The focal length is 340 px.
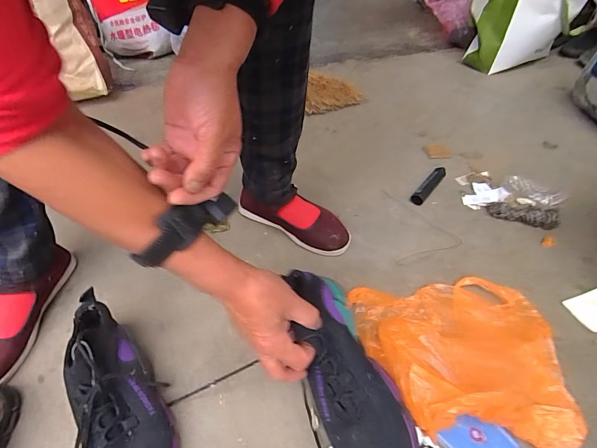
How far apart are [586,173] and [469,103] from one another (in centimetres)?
38.7

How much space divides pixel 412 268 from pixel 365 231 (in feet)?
0.369

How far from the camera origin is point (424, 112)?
100.5 cm

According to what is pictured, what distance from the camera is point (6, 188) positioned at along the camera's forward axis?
1.325 ft

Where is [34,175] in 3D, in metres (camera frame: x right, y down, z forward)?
(-0.181, -0.033, 0.225)

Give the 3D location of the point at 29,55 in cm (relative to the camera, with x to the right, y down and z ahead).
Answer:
(-15.4, -9.6, 18.3)

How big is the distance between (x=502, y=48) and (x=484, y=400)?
1107 millimetres

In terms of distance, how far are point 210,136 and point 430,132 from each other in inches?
30.53

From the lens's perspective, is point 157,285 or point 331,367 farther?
point 157,285

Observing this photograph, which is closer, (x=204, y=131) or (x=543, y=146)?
(x=204, y=131)

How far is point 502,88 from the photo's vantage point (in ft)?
3.690

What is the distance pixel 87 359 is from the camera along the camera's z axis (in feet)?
1.266

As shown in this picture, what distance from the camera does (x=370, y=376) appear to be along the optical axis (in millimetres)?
365

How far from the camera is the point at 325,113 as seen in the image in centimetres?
96.5

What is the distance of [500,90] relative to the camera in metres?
1.119

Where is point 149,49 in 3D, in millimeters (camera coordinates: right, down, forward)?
(-541, -635, 1182)

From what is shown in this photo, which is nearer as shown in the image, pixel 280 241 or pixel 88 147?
pixel 88 147

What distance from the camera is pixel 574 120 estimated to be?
95.3 cm

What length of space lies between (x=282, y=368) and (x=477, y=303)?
1.148 ft

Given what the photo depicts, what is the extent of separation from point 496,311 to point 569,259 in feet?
0.638

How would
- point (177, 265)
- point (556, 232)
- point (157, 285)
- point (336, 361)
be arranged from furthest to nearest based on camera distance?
point (556, 232), point (157, 285), point (336, 361), point (177, 265)

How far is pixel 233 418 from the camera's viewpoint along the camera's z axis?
0.444 meters

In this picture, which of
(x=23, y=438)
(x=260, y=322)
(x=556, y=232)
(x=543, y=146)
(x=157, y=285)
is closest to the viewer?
(x=260, y=322)
